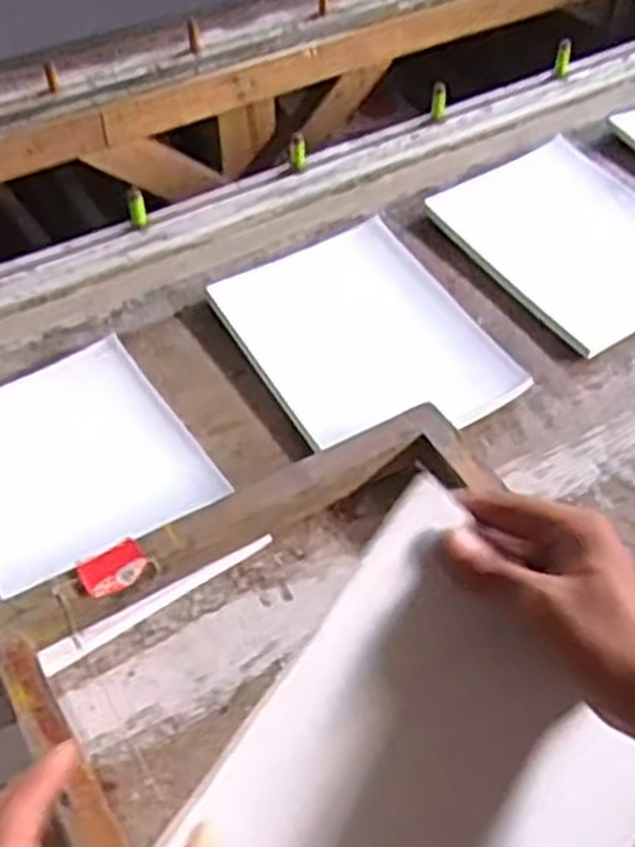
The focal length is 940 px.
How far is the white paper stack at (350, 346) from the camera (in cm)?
92.0
